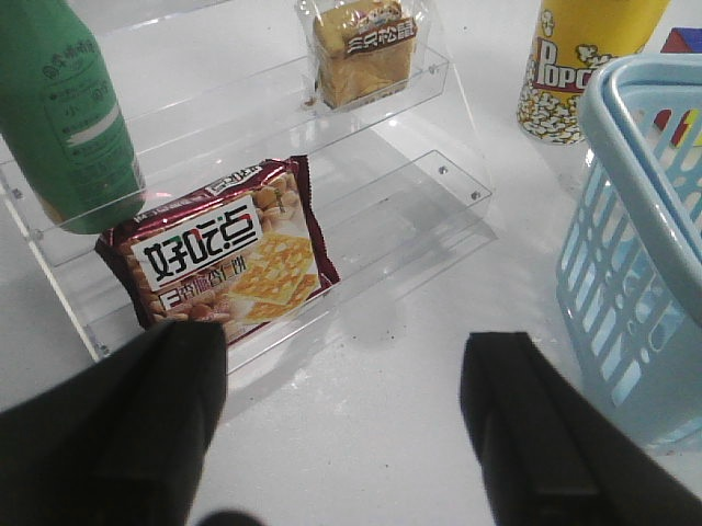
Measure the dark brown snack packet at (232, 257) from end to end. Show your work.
Physical size ≈ 13.6 cm
Edges: (132, 302), (316, 220)
Apparent size = sqrt((316 - 132)^2 + (302 - 220)^2) = 201 px
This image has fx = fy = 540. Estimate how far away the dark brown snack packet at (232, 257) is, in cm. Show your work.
Depth = focal length * physical size / apparent size = 540 * 13.6 / 201 = 36.5 cm
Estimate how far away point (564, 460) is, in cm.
7.5
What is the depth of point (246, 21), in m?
0.758
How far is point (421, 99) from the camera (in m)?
0.469
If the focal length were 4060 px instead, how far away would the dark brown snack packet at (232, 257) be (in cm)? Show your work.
Depth = focal length * physical size / apparent size = 4060 * 13.6 / 201 = 274.7 cm
